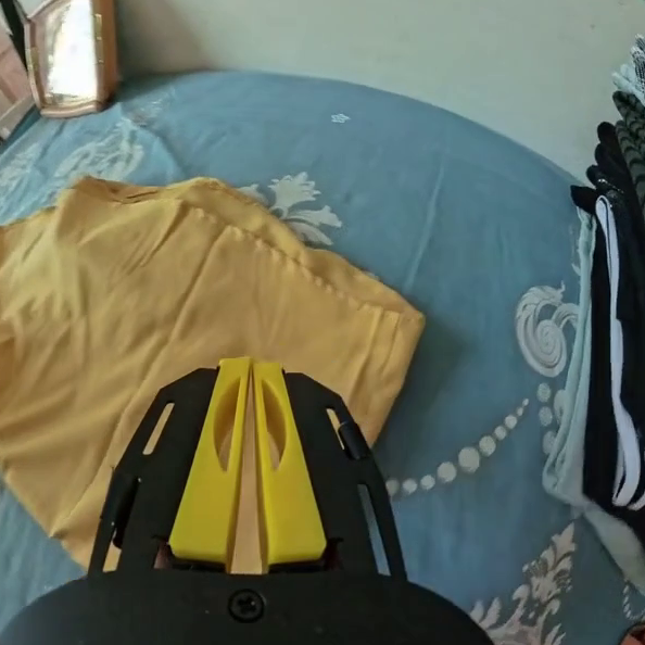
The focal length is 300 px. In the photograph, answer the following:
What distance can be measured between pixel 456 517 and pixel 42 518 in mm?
385

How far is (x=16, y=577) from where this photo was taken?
135mm

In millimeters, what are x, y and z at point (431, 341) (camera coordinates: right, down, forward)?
(99, 15, 270)

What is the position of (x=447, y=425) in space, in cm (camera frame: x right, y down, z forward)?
(10.8, 8.1, 23.9)

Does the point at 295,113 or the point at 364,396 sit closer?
the point at 364,396

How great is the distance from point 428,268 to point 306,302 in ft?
0.426

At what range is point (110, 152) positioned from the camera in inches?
16.71

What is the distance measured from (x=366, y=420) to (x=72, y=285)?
33.7 cm

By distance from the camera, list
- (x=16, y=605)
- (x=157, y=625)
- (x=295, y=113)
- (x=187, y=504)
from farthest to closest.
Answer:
(x=295, y=113) > (x=16, y=605) > (x=187, y=504) > (x=157, y=625)

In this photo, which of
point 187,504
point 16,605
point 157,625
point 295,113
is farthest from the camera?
point 295,113

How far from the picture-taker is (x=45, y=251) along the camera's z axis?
29.8 cm

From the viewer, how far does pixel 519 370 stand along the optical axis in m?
0.260

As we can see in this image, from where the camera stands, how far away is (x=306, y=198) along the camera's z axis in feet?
1.120

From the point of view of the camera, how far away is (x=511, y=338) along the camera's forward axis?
273mm

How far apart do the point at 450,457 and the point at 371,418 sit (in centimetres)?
8.0

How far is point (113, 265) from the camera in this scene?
27.6 centimetres

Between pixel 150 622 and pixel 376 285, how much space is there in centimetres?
27.1

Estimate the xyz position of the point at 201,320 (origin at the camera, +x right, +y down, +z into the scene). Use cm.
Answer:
(-10.8, -0.3, 25.9)

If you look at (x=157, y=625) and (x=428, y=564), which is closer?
(x=157, y=625)

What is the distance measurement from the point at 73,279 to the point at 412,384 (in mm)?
369

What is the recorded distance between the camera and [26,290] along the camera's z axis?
27.6 cm

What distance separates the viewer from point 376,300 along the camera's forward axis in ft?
0.866

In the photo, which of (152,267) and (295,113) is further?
(295,113)
